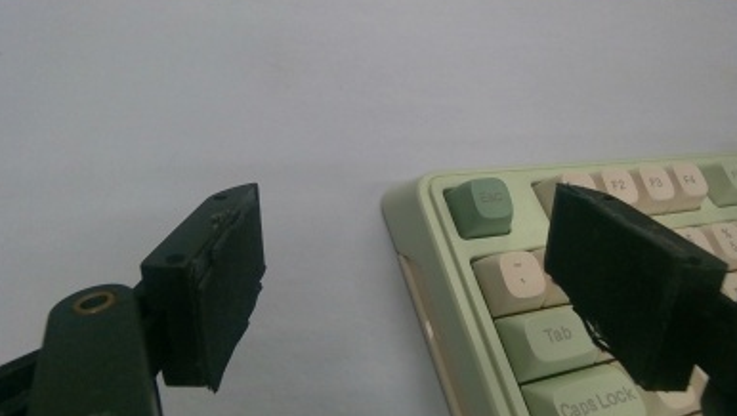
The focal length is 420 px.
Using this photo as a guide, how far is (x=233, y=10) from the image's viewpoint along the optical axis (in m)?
0.238

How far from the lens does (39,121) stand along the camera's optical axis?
16.4 cm

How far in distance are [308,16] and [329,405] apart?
0.715ft

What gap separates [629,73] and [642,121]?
55 mm

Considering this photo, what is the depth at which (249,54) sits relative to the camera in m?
0.217

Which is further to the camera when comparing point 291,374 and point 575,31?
point 575,31

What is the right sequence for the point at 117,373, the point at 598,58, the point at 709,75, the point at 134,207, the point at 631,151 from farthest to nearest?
the point at 709,75
the point at 598,58
the point at 631,151
the point at 134,207
the point at 117,373

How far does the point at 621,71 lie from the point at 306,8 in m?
0.221

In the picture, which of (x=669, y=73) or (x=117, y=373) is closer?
(x=117, y=373)

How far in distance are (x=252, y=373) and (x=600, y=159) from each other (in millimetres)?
206

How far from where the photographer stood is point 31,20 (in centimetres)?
19.8

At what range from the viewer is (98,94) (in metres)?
0.179

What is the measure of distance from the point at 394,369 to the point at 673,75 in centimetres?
31.2

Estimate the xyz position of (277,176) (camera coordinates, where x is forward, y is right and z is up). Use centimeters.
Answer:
(17.3, -3.8, 1.3)

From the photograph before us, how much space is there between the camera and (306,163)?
0.593ft

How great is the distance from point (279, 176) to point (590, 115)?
0.631 feet

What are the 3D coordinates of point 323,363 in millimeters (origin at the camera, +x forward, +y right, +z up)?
(132, -14, -50)

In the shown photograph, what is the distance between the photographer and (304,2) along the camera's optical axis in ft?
0.847

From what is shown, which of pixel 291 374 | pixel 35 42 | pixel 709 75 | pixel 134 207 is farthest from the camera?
pixel 709 75

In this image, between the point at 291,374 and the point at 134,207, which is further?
the point at 134,207

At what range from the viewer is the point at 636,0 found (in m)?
0.376

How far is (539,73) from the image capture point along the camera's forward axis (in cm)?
26.6

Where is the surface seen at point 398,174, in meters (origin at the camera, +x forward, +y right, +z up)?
(0.188, 0.013, 0.015)
